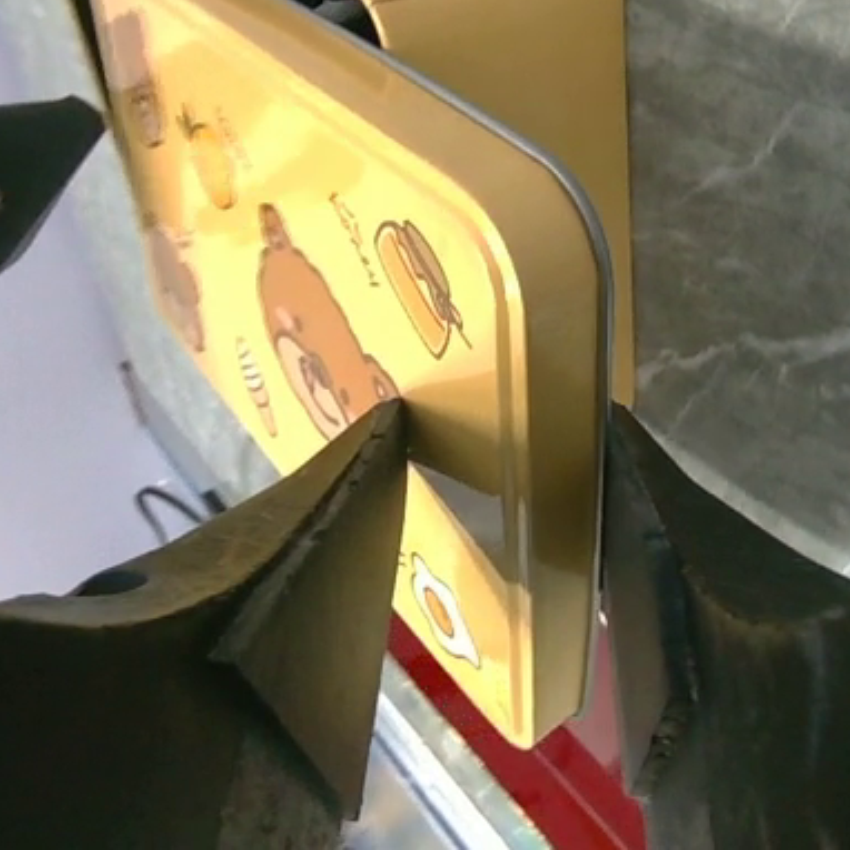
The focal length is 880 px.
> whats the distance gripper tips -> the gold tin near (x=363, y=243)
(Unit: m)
The gold tin near (x=363, y=243) is 0.038 m away.
